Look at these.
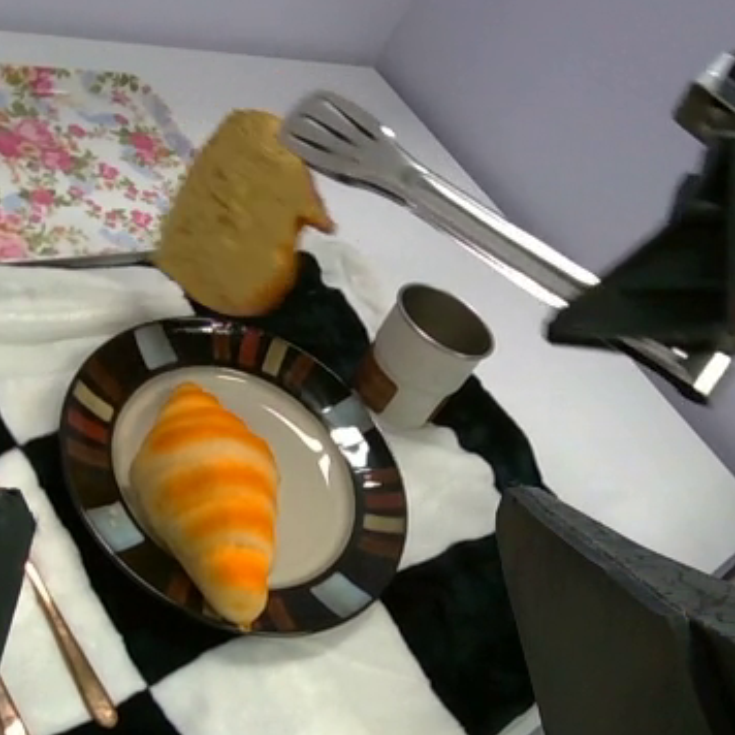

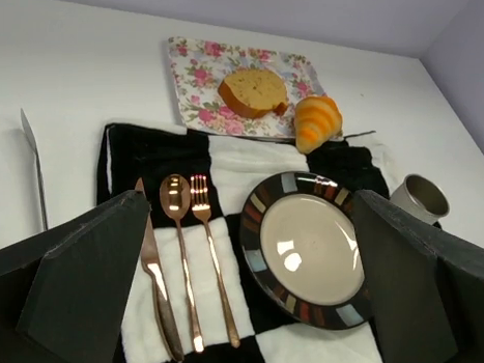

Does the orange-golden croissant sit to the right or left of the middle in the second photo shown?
Right
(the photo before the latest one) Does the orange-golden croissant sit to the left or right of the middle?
Left
